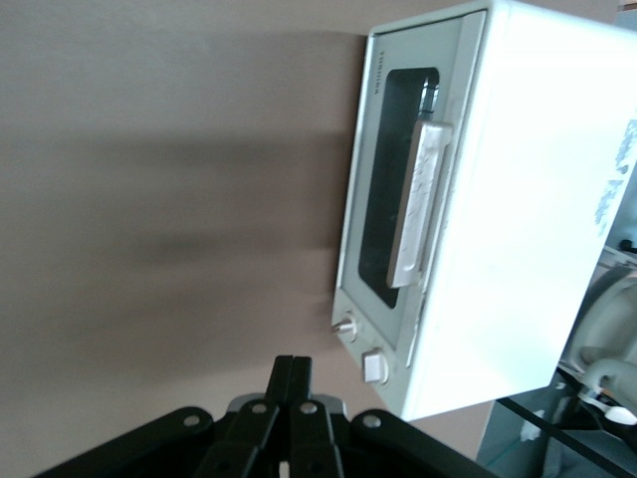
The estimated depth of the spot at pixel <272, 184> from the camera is 0.449 m.
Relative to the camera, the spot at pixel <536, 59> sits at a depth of 0.269 m.
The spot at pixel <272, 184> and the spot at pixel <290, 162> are 0.033 m apart.
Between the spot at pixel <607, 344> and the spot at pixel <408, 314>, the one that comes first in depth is the spot at pixel <408, 314>.
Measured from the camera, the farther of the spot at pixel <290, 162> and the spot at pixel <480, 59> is the spot at pixel <290, 162>.
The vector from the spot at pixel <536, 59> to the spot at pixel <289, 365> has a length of 0.271 m.
